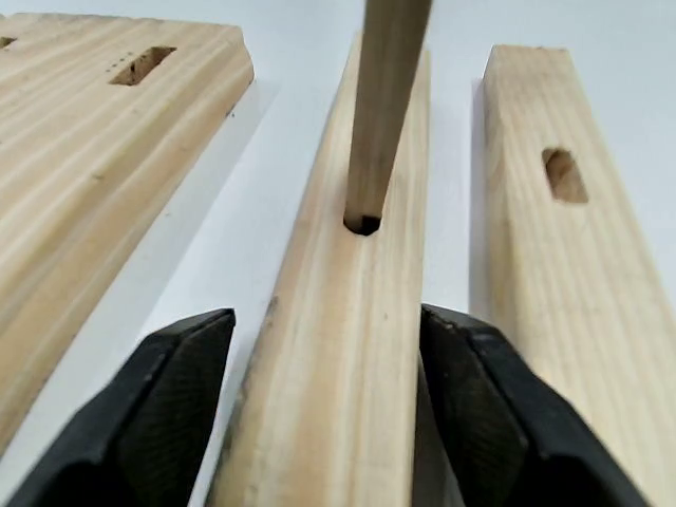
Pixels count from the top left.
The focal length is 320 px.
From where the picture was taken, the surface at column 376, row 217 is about 3.6 inches away.
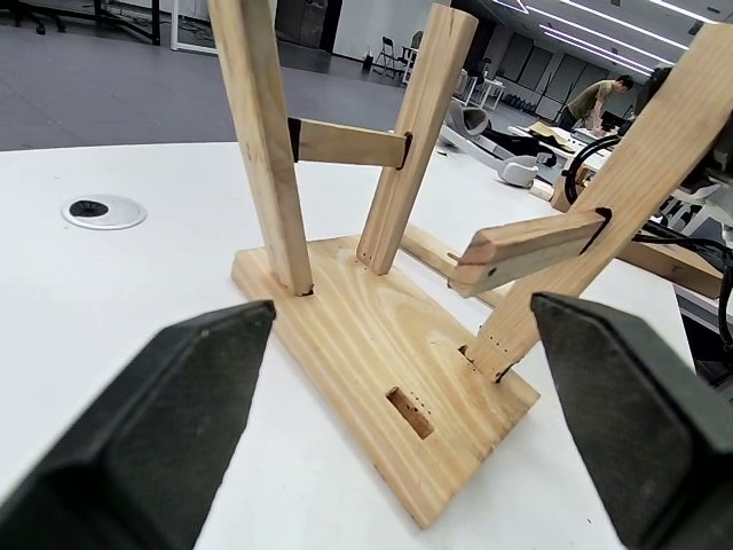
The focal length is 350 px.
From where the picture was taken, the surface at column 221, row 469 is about 2.9 inches away.
